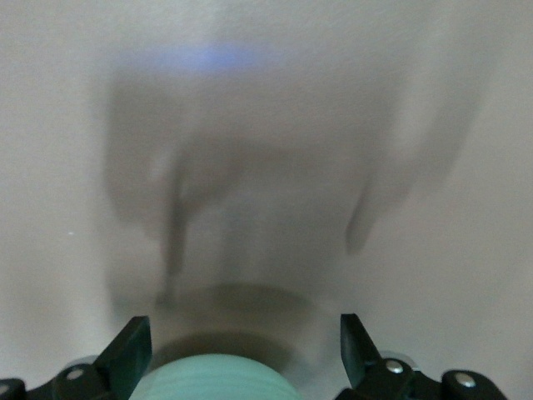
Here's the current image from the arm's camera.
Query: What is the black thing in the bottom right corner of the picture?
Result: A gripper finger
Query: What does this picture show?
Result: A robot gripper's two black fingers and part of a rounded pale green object are at the bottom of the view, in front of a plain light grey surface with blurry shadows and a faint blue glow.
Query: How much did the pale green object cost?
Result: The photo can't tell us its price.
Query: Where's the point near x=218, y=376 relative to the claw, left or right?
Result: Left.
